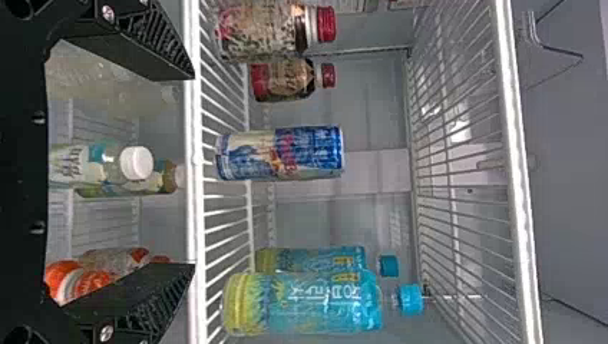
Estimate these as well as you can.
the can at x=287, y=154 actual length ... 129 mm
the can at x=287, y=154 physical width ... 52 mm
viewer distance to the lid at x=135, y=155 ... 359 mm
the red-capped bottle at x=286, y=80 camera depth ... 466 mm
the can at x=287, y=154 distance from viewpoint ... 314 mm
